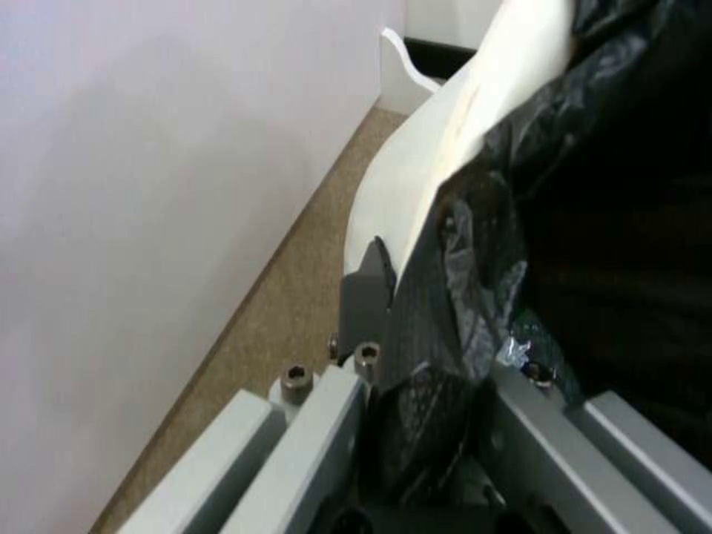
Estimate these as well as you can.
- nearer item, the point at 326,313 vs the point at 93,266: The point at 93,266
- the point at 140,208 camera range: 30.1 cm
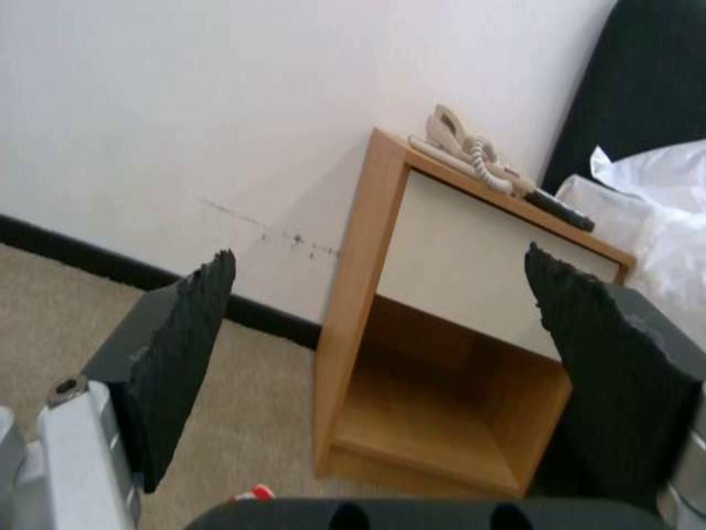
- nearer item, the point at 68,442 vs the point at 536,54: The point at 68,442
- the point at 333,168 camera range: 82.5 cm
